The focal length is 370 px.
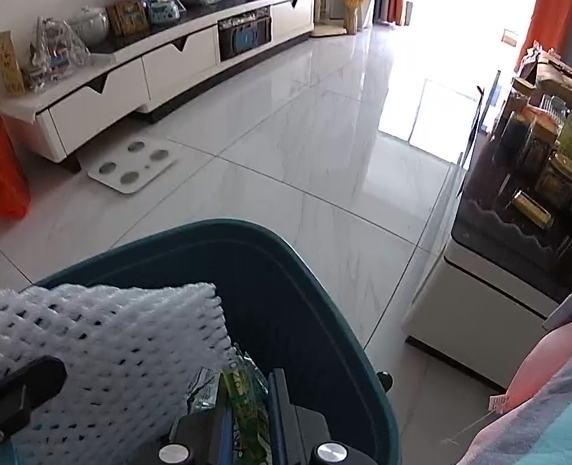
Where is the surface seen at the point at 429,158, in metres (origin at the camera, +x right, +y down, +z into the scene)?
(0.636, -0.345, 1.528)

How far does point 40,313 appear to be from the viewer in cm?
10.5

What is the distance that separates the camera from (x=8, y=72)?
1037 mm

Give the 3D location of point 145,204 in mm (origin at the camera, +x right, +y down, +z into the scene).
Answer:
(-473, -104, 1185)

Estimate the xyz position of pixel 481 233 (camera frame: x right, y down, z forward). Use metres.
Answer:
(0.363, -0.011, 0.617)

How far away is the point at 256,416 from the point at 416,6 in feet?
13.055

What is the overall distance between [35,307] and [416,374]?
0.888m

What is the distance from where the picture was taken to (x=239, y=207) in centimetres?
120.4

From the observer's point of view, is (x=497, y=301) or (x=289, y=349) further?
(x=497, y=301)

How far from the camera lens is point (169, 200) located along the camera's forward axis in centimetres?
120.7

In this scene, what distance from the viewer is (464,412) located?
2.481ft

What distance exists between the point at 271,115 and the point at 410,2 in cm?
253.0

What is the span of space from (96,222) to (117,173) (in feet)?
0.857

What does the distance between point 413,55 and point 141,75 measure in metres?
2.062

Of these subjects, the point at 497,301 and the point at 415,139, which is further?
the point at 415,139

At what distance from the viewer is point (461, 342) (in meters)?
0.739

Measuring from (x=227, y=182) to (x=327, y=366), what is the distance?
1.146 m

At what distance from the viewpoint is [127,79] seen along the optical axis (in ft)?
4.338

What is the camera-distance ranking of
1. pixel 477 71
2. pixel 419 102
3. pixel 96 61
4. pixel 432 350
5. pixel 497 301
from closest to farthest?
1. pixel 497 301
2. pixel 432 350
3. pixel 96 61
4. pixel 419 102
5. pixel 477 71

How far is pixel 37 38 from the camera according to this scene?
1075mm

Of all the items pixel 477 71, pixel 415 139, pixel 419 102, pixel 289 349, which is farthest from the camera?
pixel 477 71

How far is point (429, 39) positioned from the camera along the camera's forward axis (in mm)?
2928
